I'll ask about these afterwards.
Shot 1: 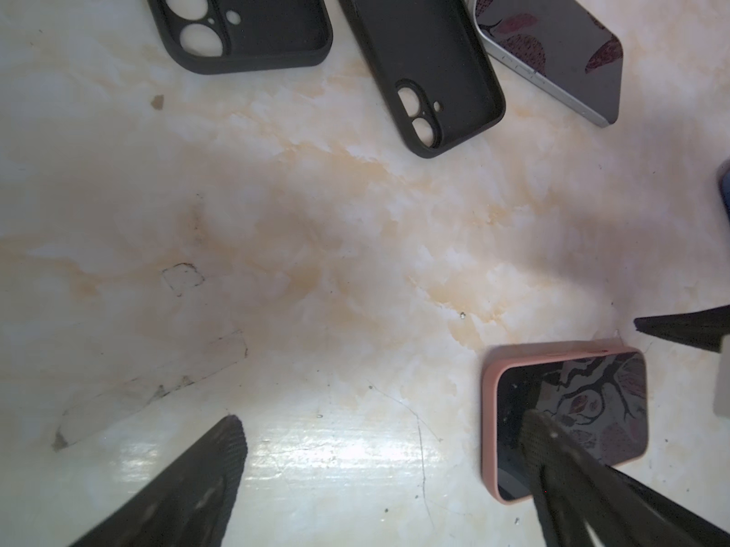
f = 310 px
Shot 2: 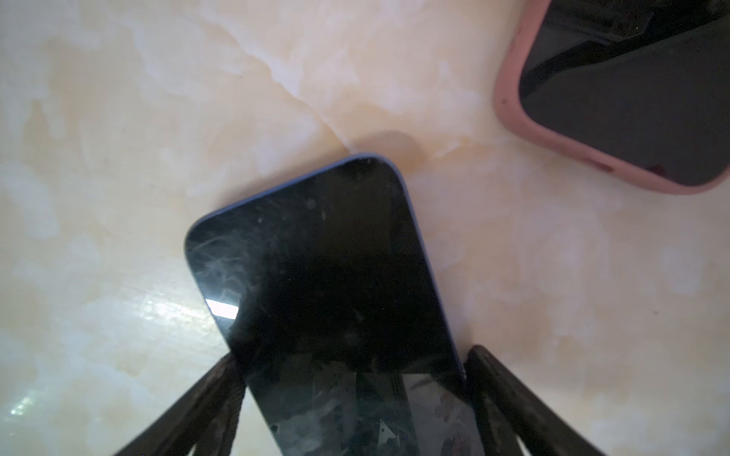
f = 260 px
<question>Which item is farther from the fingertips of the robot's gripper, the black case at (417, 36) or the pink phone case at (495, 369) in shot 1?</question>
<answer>the black case</answer>
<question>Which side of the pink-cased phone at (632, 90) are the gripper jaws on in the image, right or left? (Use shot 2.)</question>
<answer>left</answer>
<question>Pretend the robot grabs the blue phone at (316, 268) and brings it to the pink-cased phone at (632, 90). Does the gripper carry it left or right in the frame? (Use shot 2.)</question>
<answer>right</answer>
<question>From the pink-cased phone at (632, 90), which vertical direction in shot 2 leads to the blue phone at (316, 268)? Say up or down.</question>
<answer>down</answer>
